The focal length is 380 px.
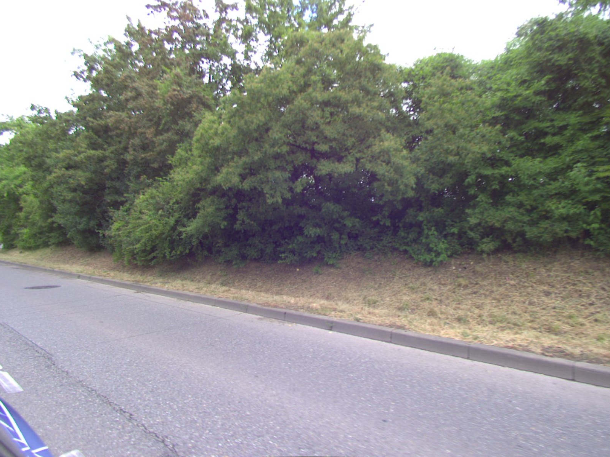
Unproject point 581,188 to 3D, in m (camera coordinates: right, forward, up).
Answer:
(4.62, 6.28, 0.65)

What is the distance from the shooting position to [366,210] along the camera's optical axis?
9311 millimetres

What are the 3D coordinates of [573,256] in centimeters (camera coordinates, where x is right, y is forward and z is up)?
(442, 621, -45)

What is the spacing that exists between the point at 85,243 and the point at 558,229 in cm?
1965

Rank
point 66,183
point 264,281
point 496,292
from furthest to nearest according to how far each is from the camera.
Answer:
point 66,183 → point 264,281 → point 496,292

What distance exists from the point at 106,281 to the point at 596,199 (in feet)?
39.5

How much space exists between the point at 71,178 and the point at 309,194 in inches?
473

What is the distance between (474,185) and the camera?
7195 mm

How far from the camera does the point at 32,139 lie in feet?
61.3

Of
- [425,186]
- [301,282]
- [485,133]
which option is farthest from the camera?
[301,282]

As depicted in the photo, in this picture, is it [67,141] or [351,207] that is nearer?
[351,207]

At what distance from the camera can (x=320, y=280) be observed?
8508 millimetres

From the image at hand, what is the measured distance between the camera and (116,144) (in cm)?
1589

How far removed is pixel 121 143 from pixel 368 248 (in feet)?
41.7

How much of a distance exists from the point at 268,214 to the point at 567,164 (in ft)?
20.6

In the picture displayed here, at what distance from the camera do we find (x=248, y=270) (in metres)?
10.4

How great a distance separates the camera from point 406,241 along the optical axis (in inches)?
326

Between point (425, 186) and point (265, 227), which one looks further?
point (265, 227)

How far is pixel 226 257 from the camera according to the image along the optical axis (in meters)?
11.2

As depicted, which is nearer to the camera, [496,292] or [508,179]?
[496,292]

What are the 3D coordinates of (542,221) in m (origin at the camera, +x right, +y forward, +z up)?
(4.10, 6.51, 0.11)

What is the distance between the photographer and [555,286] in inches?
231

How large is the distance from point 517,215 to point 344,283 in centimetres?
348
